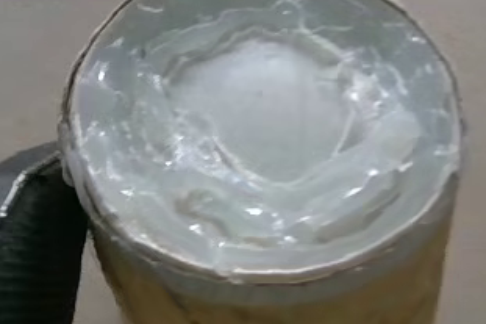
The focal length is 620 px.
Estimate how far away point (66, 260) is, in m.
0.08
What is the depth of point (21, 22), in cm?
17.4
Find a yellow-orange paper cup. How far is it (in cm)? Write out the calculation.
Location: (260, 113)
Opposite edges: (86, 208), (452, 208)
Size in pixels = 452 - 86 = 366 px
Actual size: about 4.4 cm
Depth = focal length * actual size / size in pixels = 620 * 4.4 / 366 = 7.5 cm
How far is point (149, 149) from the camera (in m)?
0.08
